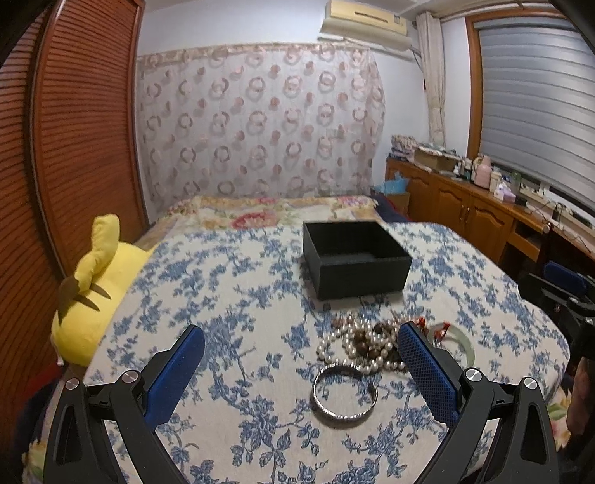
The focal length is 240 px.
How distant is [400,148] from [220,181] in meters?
1.766

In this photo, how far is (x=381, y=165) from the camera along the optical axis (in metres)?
2.290

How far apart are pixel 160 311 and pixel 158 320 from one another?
17 millimetres

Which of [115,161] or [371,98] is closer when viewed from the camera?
[115,161]

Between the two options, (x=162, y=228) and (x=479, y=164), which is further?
(x=479, y=164)

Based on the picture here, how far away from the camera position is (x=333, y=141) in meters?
2.100

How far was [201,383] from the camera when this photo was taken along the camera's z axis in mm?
186

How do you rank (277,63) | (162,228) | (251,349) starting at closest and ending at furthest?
(251,349), (162,228), (277,63)

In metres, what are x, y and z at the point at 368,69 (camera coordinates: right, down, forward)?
(0.667, -1.678, 1.794)

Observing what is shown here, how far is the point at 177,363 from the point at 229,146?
2.174 meters

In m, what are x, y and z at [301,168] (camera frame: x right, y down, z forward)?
(0.033, -0.698, 2.180)

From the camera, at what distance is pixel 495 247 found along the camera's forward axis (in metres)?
1.072

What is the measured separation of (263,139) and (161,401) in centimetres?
219.0

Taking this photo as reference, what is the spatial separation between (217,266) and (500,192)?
1.640m

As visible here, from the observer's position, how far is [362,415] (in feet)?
0.503

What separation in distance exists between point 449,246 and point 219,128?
2034 mm

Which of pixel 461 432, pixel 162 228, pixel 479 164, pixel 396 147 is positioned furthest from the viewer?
pixel 396 147

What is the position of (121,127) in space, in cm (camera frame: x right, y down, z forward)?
(-87.7, -59.0, 85.1)

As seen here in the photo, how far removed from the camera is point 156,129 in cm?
173.3

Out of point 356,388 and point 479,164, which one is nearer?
point 356,388

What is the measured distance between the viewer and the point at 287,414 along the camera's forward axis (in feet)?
0.542

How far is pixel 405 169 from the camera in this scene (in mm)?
1969

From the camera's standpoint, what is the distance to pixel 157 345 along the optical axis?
0.220 m
